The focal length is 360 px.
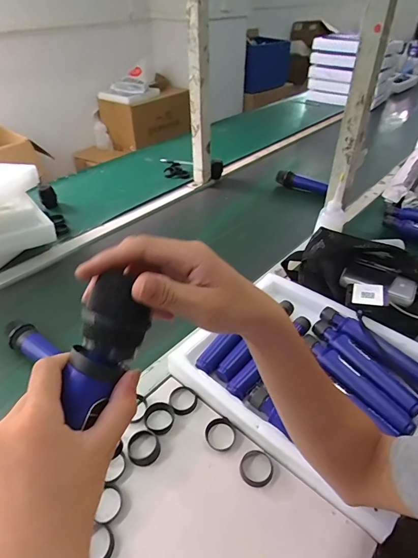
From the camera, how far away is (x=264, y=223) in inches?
39.71

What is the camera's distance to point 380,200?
0.978m

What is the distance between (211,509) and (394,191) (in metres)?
0.892

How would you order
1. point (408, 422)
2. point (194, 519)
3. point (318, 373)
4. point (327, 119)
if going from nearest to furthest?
point (318, 373) → point (194, 519) → point (408, 422) → point (327, 119)

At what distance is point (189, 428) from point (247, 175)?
3.205 feet

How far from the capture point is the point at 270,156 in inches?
53.99

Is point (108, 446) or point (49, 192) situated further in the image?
point (49, 192)

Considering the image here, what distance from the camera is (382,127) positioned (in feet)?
5.448

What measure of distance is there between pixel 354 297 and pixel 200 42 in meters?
0.772

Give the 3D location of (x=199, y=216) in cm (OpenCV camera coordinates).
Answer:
(-2.8, -19.0, 107.9)

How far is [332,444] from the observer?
346 millimetres

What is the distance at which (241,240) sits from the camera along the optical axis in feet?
3.432

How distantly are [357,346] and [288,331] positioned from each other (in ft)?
1.038

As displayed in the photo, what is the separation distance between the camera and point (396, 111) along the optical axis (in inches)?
70.93

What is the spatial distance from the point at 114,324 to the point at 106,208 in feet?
3.096

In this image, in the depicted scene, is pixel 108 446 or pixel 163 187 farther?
pixel 163 187

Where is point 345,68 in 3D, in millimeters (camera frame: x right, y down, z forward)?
(648, -999, 1699)

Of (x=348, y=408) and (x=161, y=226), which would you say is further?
(x=161, y=226)

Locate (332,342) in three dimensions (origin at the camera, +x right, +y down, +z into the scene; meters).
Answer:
(0.201, 0.104, 0.579)

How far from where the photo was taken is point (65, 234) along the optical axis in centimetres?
91.5

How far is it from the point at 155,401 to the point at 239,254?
1.987ft

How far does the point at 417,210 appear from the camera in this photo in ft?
3.035

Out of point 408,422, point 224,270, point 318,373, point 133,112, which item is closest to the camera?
point 224,270
